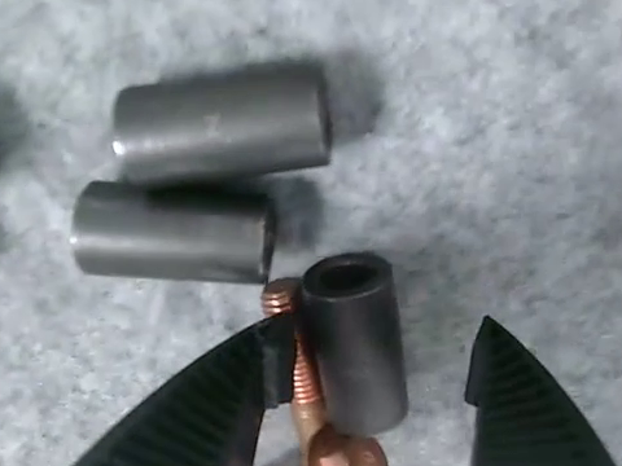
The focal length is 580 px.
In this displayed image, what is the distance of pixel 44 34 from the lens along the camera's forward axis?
0.11 meters

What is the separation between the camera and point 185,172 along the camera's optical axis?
0.328 feet

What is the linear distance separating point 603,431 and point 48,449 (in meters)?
0.14

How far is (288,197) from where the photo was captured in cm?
11.7

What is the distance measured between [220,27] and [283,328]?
5.6 cm

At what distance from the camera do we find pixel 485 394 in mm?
98

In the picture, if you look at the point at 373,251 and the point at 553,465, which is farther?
the point at 373,251

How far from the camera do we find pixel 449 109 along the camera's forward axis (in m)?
0.11

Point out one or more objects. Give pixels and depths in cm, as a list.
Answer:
- straddled sleeve (358, 338): 11.0 cm

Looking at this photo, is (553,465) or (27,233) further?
(27,233)

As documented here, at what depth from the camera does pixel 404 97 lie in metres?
0.11

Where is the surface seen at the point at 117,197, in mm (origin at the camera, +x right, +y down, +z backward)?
(-34, -6, -106)

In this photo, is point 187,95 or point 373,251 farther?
point 373,251

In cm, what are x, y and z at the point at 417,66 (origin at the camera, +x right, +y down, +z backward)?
(1.9, -3.0, -10.4)

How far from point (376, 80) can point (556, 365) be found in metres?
0.08

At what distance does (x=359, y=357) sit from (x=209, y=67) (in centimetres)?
6.1

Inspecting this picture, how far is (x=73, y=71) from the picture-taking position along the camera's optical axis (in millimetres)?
109

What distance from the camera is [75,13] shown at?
0.10m
